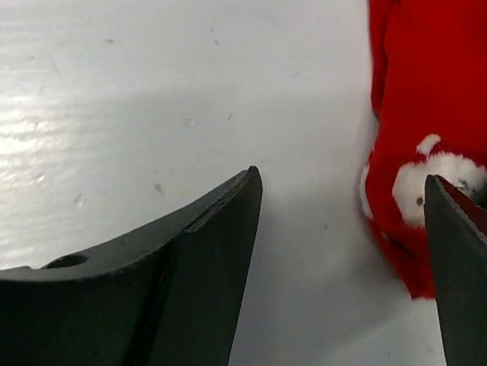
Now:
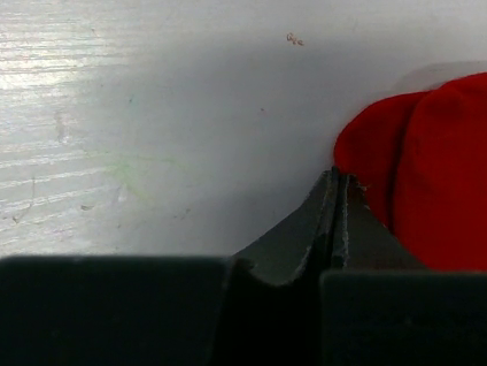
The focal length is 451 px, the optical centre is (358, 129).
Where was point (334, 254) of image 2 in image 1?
on the gripper
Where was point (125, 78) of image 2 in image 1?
out of view
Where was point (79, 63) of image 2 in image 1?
out of view
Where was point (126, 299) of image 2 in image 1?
on the gripper
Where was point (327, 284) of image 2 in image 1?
on the gripper
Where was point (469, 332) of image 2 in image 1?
on the gripper
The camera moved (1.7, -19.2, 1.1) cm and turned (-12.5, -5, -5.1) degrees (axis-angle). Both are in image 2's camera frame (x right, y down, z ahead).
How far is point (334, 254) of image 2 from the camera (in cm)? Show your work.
Same point in image 1: it moves with the camera, so can't triangulate
Estimated depth ≈ 8.2 cm
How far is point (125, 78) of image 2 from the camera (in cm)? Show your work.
Same point in image 1: out of view, so can't triangulate
Estimated depth ≈ 12.6 cm
